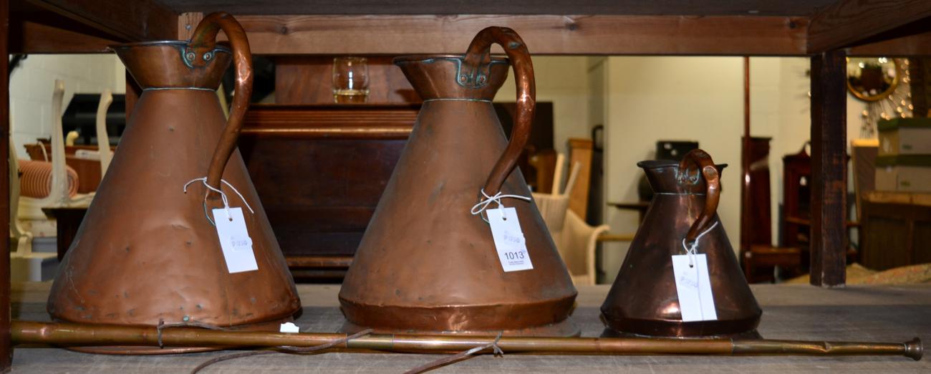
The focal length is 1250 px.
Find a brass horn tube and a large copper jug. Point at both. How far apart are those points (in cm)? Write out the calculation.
Brass horn tube: at (447, 340), depth ≈ 149.5 cm
Large copper jug: at (167, 222), depth ≈ 155.6 cm
Gap in the image plane ≈ 37.5 cm
Depth gap = 155.6 − 149.5 = 6.1 cm
Straight-line distance = √(gap in the image plane² + depth gap²) = √(37.5² + 6.1²) = 38.0 cm
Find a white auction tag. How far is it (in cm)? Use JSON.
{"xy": [235, 240], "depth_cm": 158.5}
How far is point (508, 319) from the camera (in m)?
1.56
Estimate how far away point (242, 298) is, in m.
1.56
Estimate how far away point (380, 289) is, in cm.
157.4
